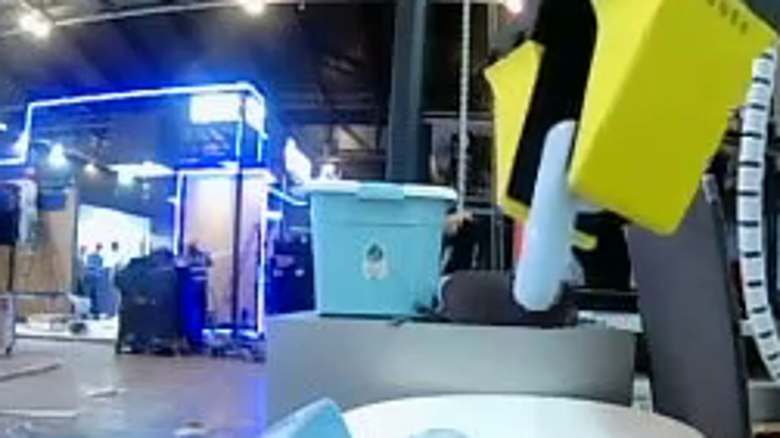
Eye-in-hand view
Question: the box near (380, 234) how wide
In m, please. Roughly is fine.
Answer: 0.29 m.

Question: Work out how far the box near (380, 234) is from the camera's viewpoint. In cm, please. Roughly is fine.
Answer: 148 cm.

